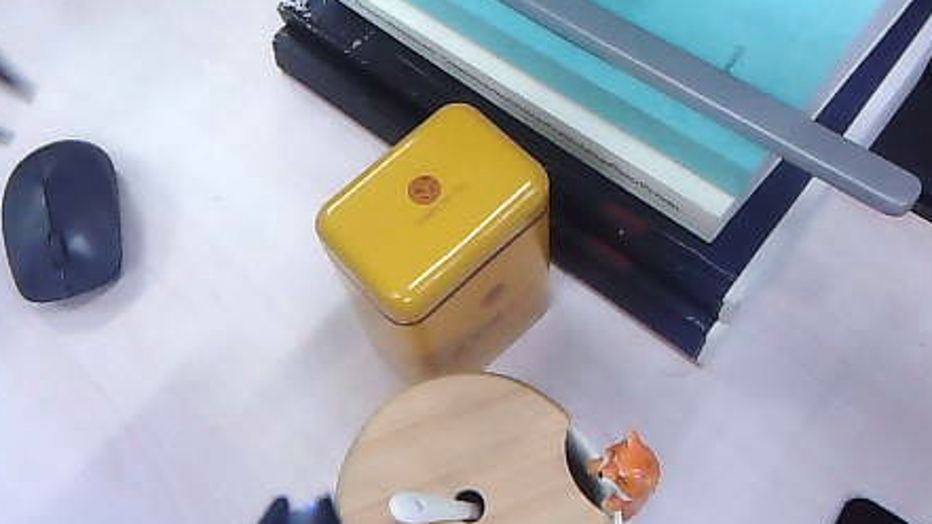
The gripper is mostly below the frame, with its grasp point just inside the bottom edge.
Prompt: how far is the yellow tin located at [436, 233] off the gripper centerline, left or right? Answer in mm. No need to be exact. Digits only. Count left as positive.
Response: -22

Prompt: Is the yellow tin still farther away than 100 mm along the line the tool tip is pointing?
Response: yes

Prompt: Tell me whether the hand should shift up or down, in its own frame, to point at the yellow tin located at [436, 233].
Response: down

